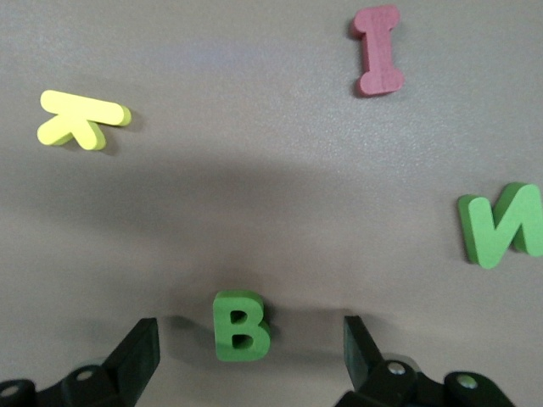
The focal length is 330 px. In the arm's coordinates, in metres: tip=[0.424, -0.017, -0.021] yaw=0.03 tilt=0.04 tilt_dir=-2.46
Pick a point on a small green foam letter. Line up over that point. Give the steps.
Small green foam letter: pixel (242, 331)
Going straight down, the gripper lands at: (251, 324)
Offset right in the image ≈ -0.003 m
Offset up in the image ≈ 0.007 m, ignoring height (the point only appears below the landing spot because of the viewpoint)
Image right, in the arm's axes = (cos(yaw), sin(yaw)) = (cos(0.03), sin(0.03)) = (1.000, 0.030)
Image up, in the arm's axes = (-sin(yaw), cos(yaw)) = (-0.030, 1.000)
Move = offset right × image right + offset up × image up = -0.003 × (1.000, 0.030) + 0.007 × (-0.030, 1.000) = (-0.003, 0.007) m
New position = tip + move = (0.424, -0.017) + (-0.003, 0.007) = (0.421, -0.010) m
Length of the move = √((-0.003)² + 0.007²) = 0.008 m
Lined up to begin with (within 0.02 m)? 0.008 < 0.02, so yes
